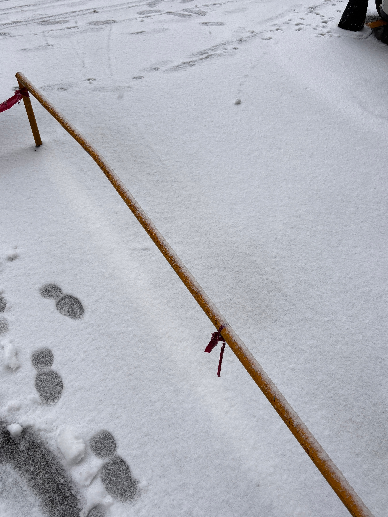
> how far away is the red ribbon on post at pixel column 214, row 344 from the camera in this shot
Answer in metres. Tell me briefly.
Roughly 1.74 metres.
